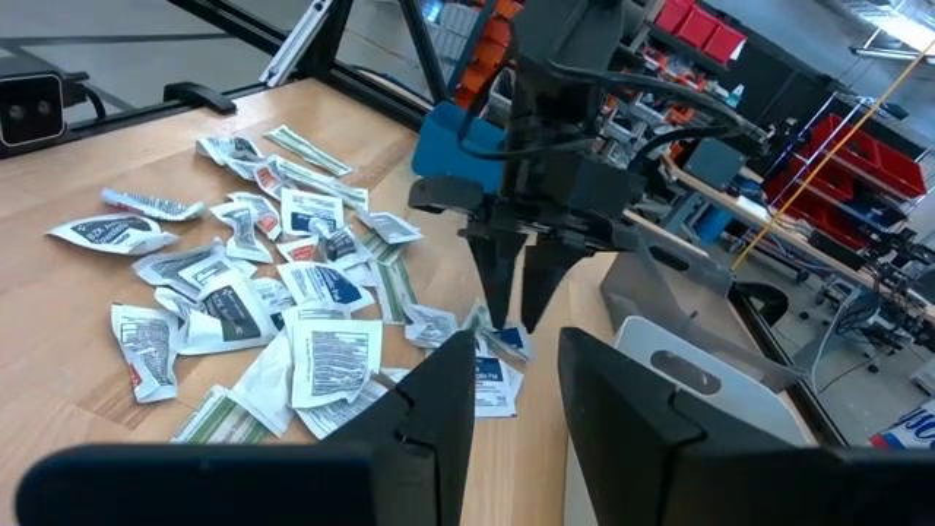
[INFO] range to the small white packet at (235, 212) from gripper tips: 30.5 centimeters.
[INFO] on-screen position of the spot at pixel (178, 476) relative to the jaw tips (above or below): Below.
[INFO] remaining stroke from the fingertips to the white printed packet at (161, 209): 21.2 centimeters.
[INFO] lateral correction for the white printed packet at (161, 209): 21.9 centimeters left.
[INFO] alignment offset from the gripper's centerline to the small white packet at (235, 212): 18.4 centimeters left, 2.9 centimeters down.
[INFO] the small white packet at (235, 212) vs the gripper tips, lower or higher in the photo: Higher.
